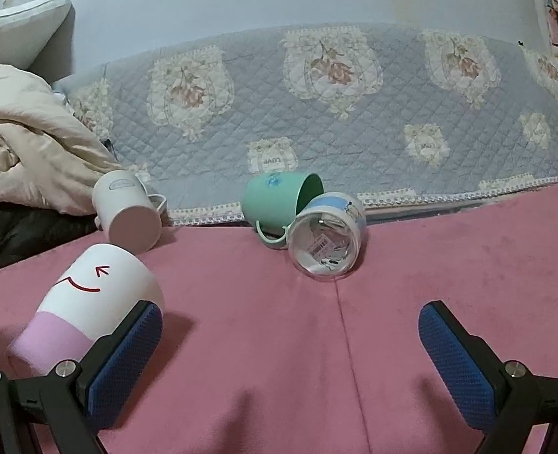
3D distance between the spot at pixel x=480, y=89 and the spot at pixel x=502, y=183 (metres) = 0.20
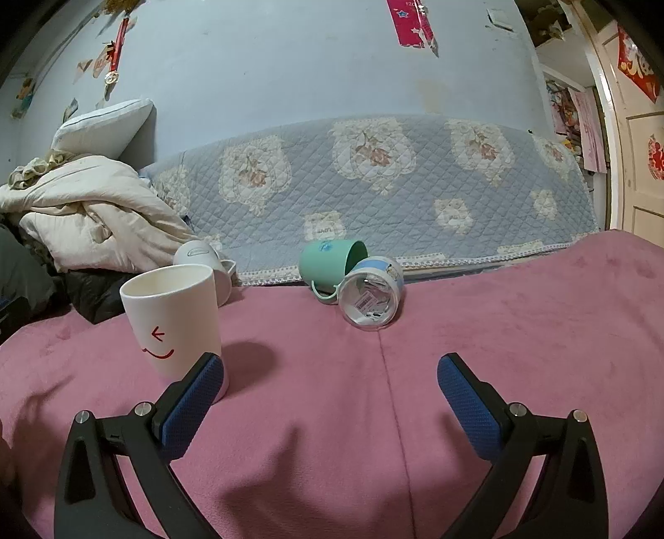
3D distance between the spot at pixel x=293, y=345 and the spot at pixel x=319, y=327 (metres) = 0.05
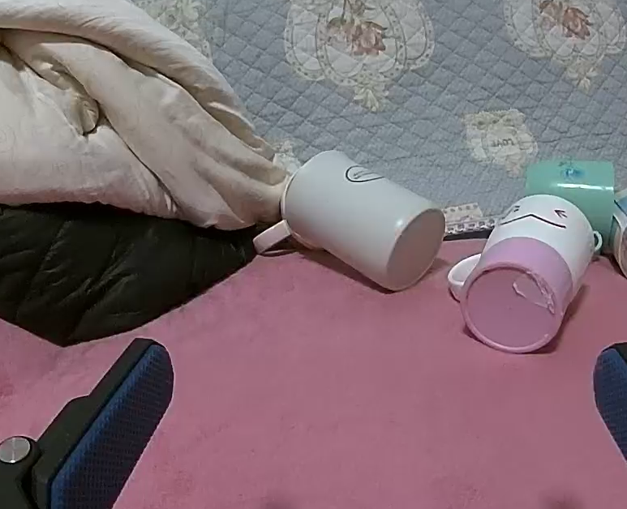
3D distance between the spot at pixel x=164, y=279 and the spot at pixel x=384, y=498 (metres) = 0.24
